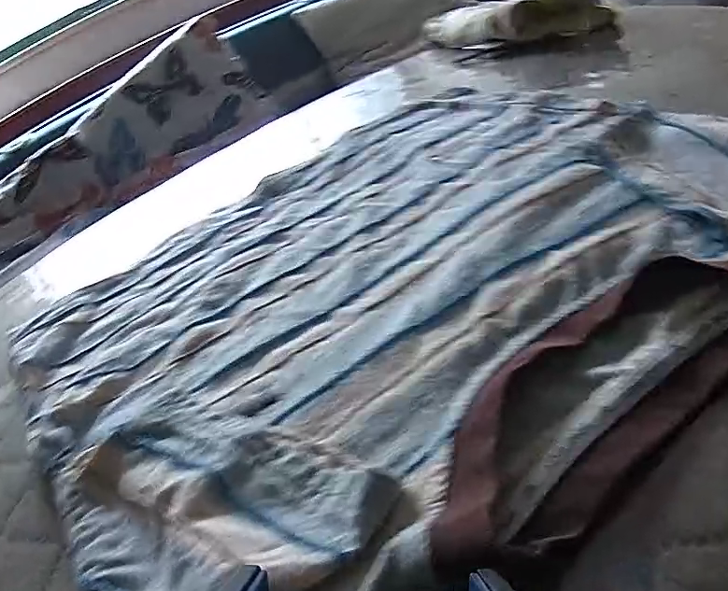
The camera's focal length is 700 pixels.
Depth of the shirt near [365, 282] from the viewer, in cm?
35.0 cm from the camera.
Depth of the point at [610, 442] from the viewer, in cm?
19.5 cm from the camera.
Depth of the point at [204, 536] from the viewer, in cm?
20.0 cm from the camera.
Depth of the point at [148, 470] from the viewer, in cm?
25.0 cm from the camera.
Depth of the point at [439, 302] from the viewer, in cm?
29.9 cm from the camera.
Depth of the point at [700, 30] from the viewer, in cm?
60.6 cm from the camera.
